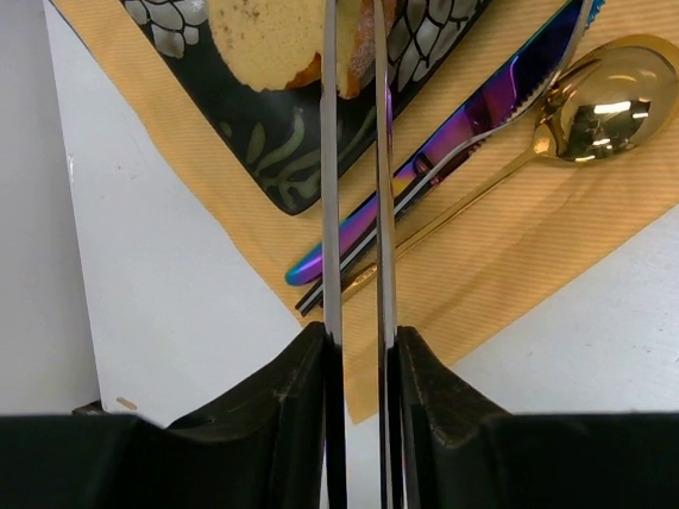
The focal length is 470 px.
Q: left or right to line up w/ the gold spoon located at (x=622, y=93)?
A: Right, I think.
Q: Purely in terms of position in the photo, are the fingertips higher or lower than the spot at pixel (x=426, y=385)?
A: In the photo, the fingertips appear higher than the spot at pixel (x=426, y=385).
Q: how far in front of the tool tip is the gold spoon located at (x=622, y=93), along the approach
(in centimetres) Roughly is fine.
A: 8 cm in the pointing direction.
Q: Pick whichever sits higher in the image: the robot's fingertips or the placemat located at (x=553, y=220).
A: The placemat located at (x=553, y=220) is higher in the image.
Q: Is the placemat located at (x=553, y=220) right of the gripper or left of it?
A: Confirmed: right.
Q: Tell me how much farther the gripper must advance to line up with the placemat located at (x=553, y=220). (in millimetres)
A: Approximately 62 mm.
